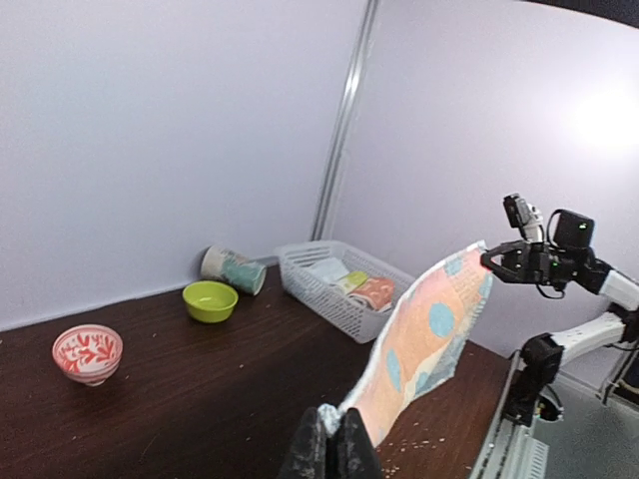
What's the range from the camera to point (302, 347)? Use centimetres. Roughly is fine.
65 centimetres.

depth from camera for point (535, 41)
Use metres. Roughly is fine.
0.63 metres.

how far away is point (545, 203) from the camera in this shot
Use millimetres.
703 millimetres.

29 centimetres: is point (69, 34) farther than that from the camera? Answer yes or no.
Yes.

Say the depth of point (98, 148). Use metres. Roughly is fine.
0.50 metres.

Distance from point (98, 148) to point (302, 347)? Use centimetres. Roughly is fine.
55 centimetres.

